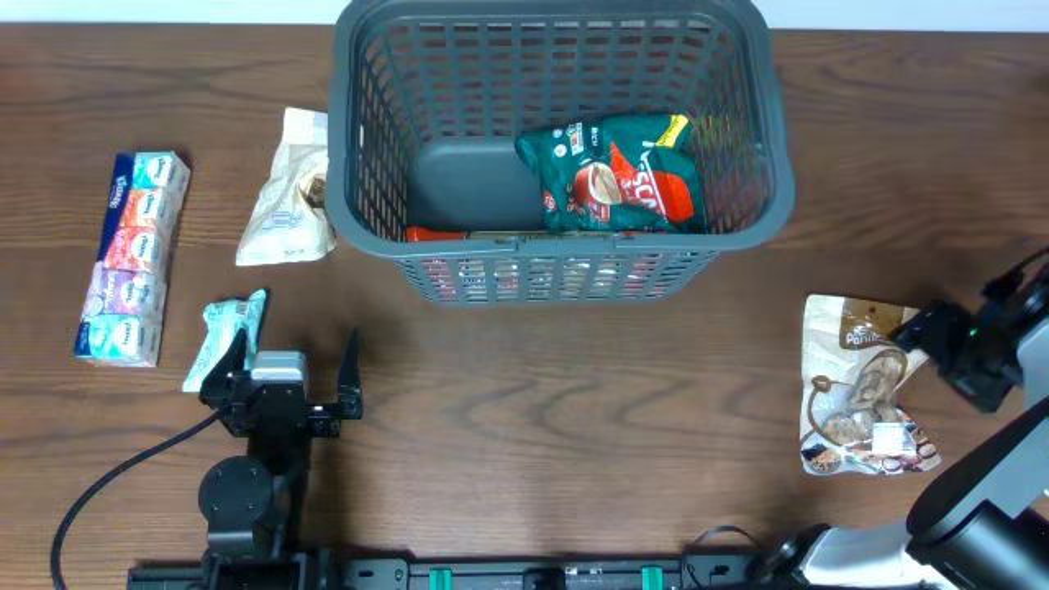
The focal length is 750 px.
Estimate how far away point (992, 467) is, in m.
0.453
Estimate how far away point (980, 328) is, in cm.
73.3
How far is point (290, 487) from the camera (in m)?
0.661
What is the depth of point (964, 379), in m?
0.774
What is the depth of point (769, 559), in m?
0.726
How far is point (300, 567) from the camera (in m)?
0.632
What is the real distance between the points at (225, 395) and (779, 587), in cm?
56.5
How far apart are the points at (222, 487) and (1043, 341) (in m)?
0.653
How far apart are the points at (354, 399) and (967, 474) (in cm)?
50.6
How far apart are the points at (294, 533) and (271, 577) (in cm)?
4.1
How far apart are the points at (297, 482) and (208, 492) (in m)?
0.101
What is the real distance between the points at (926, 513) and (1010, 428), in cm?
7.5
